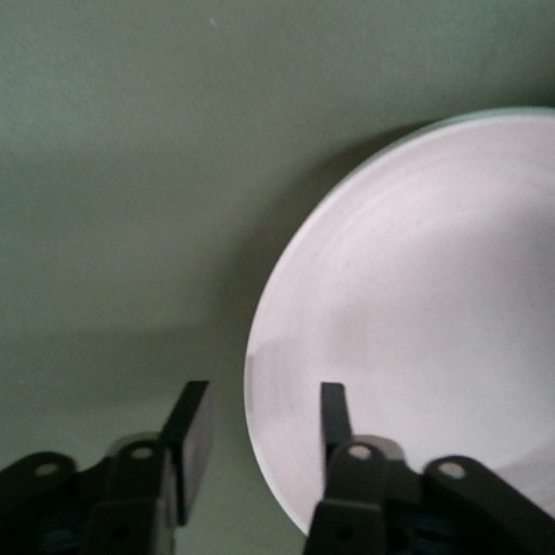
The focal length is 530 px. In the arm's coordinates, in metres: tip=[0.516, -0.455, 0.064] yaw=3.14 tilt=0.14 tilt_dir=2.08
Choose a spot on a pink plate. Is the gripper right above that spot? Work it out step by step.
Pink plate: at (495, 324)
Spot straight below the gripper: (262, 384)
Error right in the picture ≈ 0.097 m
Error up in the picture ≈ 0.011 m
Picture right, in the arm's axes = (cos(yaw), sin(yaw)) = (cos(3.14), sin(3.14)) = (-1.000, 0.002)
Picture up, in the arm's axes = (-sin(yaw), cos(yaw)) = (-0.002, -1.000)
Move = error right × picture right + error up × picture up = 0.097 × (-1.000, 0.002) + 0.011 × (-0.002, -1.000) = (-0.097, -0.011) m
Goal = tip + move = (0.516, -0.455) + (-0.097, -0.011) = (0.419, -0.466) m
Distance to move = √((-0.097)² + (-0.011)²) = 0.098 m
Lined up (within 0.02 m)? 0.098 ≥ 0.02, so no
